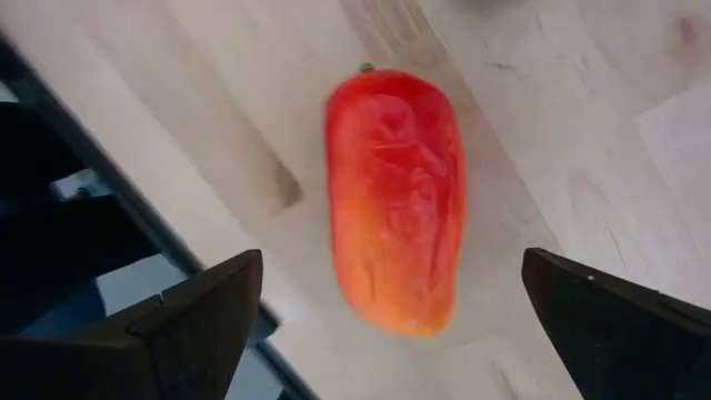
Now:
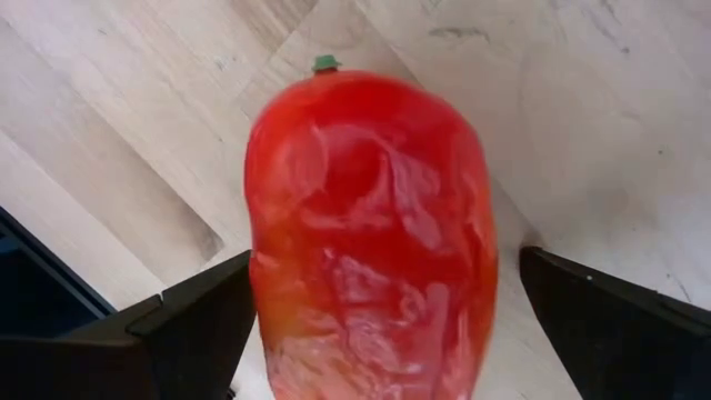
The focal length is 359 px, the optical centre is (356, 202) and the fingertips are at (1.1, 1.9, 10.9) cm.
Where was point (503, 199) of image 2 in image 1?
[513, 171]
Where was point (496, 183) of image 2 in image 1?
[510, 160]
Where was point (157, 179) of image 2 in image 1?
[263, 143]
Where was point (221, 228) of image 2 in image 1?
[306, 184]
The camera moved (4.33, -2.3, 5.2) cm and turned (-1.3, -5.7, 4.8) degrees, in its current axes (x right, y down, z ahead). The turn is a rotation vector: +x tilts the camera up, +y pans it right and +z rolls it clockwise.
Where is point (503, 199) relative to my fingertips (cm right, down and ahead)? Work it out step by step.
In image 1: (513, 171)
Lens distortion: small
Corrected for the turn = (513, 171) rotated by (1.3, 5.7, -4.8) degrees = (554, 146)
Parallax in y = 146 - 199 = -53 px
Pixels from centre = 146 - 202 = -56 px
Depth = (focal length * move down - pixels from centre * move ahead) / parallax = (359 * (-2.3) - (-56) * 5.2) / (-53) = (-825.7 - (-291.2)) / (-53) = -534.5 / (-53) = 10.1 cm
Right of the camera = (x - centre x) * depth / focal length = (503 - 356) * 10.1 / 359 = 4.1 cm
Down from the camera = (y - centre y) * depth / focal length = (199 - 202) * 10.1 / 359 = -0.1 cm
From the fingertips = (right, down, depth) - fingertips = (4.1, -0.1, 10.1) - (1.1, 1.9, 10.9) = (3.0, -2.0, -0.8) cm
Between the fingers? no
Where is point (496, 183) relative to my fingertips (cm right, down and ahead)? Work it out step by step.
In image 1: (510, 160)
Lens distortion: small
Corrected for the turn = (510, 160) rotated by (1.3, 5.7, -4.8) degrees = (550, 134)
Parallax in x = 550 - 496 = 54 px
Pixels from centre = 550 - 356 = 194 px
Depth = (focal length * move right - pixels from centre * move ahead) / parallax = (359 * 4.33 - 194 * 5.2) / 54 = (1554.47 - 1008.8) / 54 = 545.67 / 54 = 10.1 cm
Right of the camera = (x - centre x) * depth / focal length = (496 - 356) * 10.1 / 359 = 3.9 cm
Down from the camera = (y - centre y) * depth / focal length = (183 - 202) * 10.1 / 359 = -0.5 cm
From the fingertips = (right, down, depth) - fingertips = (3.9, -0.5, 10.1) - (1.1, 1.9, 10.9) = (2.8, -2.4, -0.8) cm
Between the fingers? no
